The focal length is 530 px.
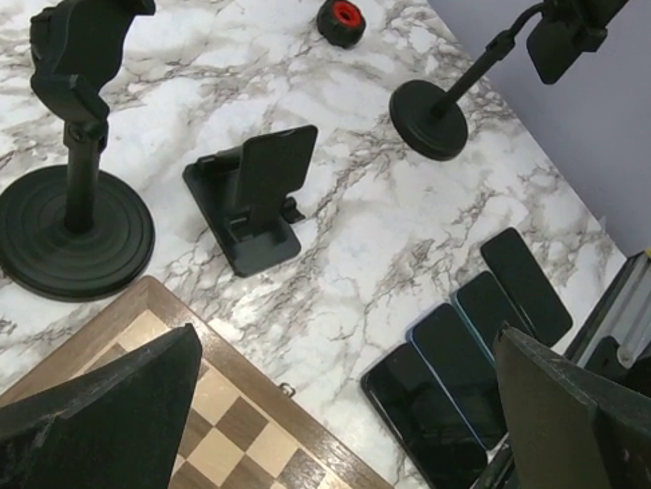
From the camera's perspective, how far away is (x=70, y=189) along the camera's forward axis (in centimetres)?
36.3

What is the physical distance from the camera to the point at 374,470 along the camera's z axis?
42.1cm

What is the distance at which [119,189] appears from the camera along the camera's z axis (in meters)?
0.443

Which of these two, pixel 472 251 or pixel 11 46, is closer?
pixel 11 46

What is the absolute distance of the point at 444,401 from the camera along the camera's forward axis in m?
0.496

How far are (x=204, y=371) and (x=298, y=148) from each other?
18.7 cm

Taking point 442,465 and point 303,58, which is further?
point 303,58

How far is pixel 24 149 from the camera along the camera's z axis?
0.439 meters

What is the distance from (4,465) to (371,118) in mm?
592

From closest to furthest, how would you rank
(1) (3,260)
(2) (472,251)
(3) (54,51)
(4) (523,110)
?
1. (3) (54,51)
2. (1) (3,260)
3. (2) (472,251)
4. (4) (523,110)

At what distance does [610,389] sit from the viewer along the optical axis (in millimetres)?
91

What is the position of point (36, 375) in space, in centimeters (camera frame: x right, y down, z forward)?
(-18.9, 8.6, 35.2)

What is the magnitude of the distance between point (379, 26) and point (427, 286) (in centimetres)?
36.8

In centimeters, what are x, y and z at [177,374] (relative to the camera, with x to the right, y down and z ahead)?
(-3.8, 3.3, 13.5)

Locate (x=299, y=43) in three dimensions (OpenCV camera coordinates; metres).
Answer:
(-0.029, -0.233, 0.627)

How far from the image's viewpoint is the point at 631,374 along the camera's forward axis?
515 mm

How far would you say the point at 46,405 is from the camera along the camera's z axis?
9.3 centimetres

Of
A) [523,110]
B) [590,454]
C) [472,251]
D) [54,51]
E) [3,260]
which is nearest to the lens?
[590,454]

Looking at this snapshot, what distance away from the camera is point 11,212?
0.401 m

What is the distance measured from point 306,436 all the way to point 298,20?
0.478 metres

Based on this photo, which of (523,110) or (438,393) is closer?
(438,393)

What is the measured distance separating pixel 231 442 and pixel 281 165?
215mm

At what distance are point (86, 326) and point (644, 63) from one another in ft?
2.345
